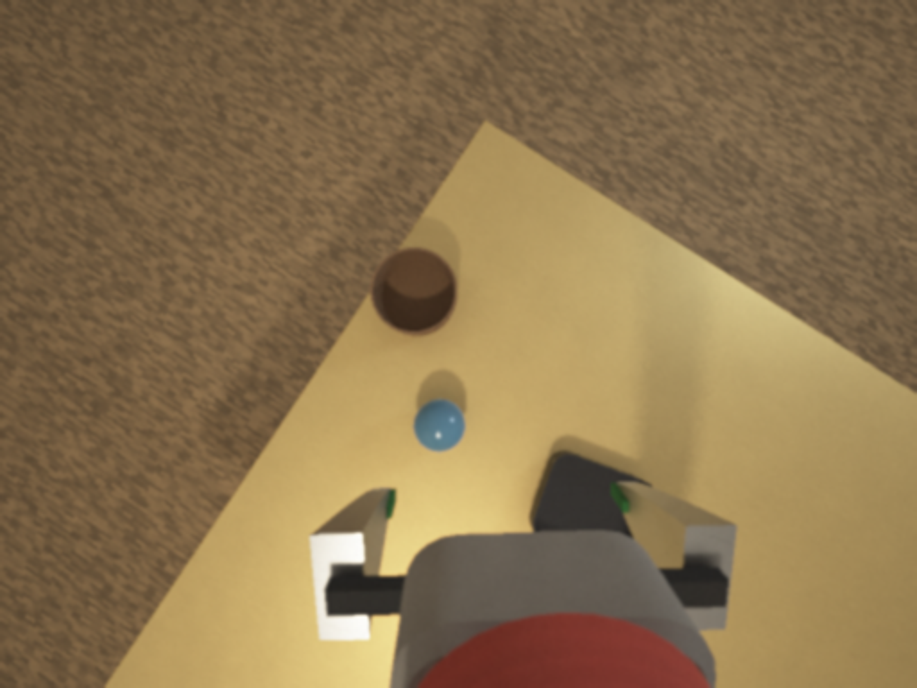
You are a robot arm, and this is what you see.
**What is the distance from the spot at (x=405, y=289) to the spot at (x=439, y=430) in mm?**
198

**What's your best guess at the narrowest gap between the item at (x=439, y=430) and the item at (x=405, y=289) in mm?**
84

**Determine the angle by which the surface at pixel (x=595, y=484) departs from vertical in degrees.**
90

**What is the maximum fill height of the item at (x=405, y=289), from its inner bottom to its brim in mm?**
56

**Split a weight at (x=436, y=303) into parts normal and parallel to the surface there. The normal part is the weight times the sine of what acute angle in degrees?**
90

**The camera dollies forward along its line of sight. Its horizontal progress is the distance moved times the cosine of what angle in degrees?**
86

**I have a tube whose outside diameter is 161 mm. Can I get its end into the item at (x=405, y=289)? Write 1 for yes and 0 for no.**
0

